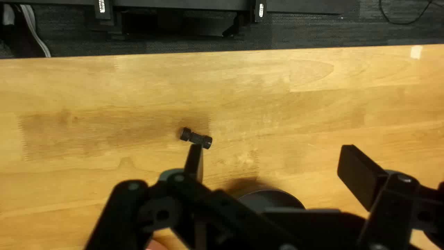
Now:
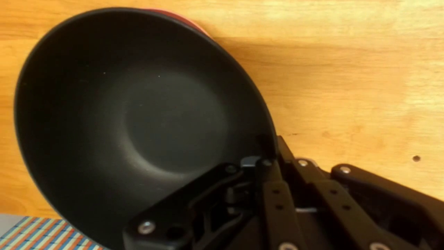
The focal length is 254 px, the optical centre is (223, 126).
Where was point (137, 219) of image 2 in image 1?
on the gripper
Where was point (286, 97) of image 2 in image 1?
out of view
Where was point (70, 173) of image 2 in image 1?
out of view
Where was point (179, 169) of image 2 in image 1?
out of view
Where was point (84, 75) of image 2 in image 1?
out of view
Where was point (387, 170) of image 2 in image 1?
out of view
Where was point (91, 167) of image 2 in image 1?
out of view
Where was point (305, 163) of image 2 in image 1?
on the gripper
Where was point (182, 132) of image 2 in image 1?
out of view
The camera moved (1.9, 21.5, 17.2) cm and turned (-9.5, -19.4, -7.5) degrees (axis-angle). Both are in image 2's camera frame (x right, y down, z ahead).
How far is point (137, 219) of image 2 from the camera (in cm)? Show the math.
In image 1: it moves with the camera, so can't triangulate
Estimated depth ≈ 8.9 cm
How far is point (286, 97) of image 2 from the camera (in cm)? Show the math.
In image 1: out of view, so can't triangulate
Estimated depth ≈ 31.7 cm
